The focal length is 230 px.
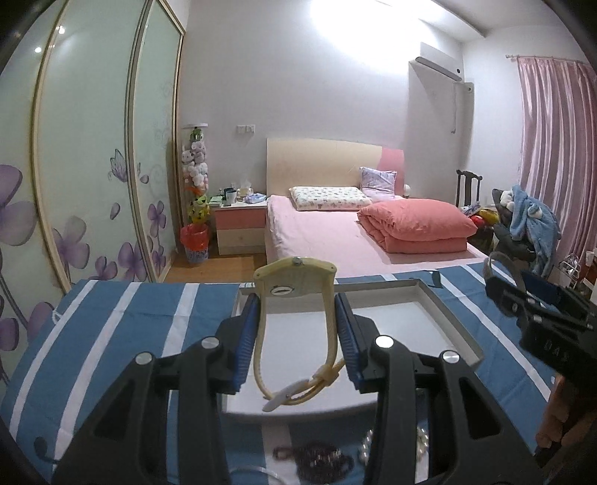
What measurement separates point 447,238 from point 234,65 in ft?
7.479

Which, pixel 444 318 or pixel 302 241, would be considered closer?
pixel 444 318

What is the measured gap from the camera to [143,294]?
1.149ft

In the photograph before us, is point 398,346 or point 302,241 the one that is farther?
point 302,241

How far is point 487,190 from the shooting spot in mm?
2043

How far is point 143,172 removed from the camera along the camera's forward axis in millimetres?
1251

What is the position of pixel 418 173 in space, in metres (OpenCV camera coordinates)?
(1.441, -0.835, 2.386)

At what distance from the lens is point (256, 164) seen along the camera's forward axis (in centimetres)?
207.1

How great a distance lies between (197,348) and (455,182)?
340.2cm

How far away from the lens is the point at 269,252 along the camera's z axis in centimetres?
161.5

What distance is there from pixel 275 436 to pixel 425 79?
3.196 m

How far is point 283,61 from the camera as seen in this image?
1.689 meters

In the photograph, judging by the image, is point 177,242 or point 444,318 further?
point 177,242

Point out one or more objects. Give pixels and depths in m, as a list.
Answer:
- yellow watch (295, 287): 0.125 m
- white tray (448, 321): 0.293 m

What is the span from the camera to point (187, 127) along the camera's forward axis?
1.710 m

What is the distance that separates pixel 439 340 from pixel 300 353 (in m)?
0.215

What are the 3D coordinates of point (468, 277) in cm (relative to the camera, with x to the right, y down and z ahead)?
(42.1, 8.4, 44.8)

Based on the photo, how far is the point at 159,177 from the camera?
1540mm
